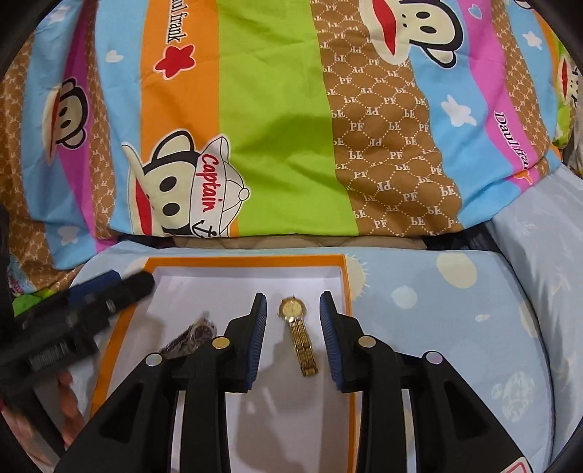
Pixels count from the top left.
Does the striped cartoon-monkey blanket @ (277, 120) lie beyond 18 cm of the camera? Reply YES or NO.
YES
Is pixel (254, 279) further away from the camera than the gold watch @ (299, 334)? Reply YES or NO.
YES
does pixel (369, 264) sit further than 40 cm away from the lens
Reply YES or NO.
NO
